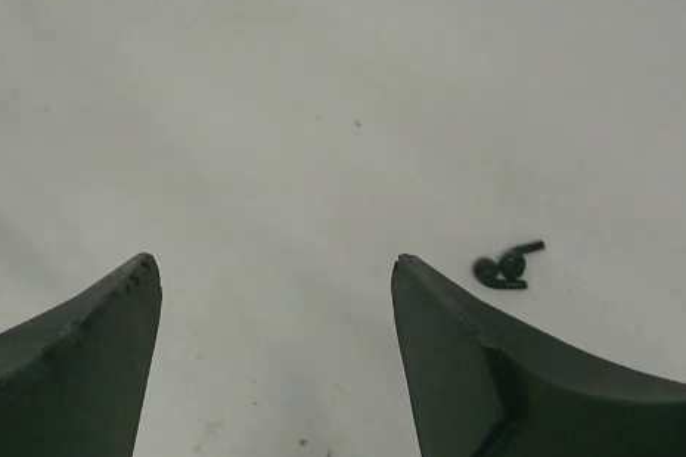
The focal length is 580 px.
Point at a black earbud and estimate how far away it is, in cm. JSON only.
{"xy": [511, 264], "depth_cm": 34.3}
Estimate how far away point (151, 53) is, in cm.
44.4
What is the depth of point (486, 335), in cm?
9.2
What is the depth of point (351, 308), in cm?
34.9
